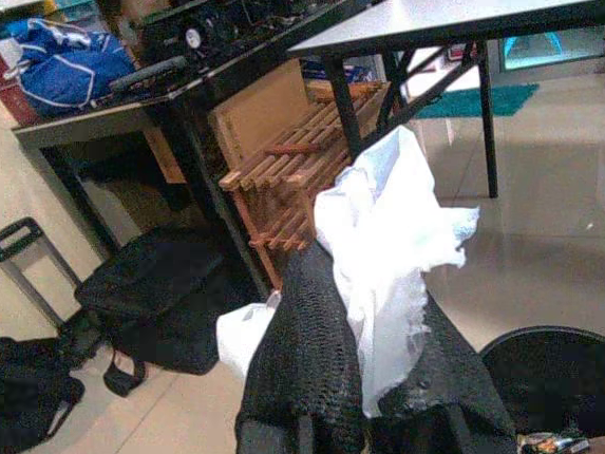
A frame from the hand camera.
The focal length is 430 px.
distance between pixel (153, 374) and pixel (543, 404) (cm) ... 94.6
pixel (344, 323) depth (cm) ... 6.5
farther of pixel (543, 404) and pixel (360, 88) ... pixel (360, 88)
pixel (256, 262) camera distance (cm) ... 114.9
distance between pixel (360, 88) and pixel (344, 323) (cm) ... 127.0
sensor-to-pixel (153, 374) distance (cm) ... 117.5
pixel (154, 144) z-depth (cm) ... 109.5
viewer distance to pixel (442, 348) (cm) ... 6.4
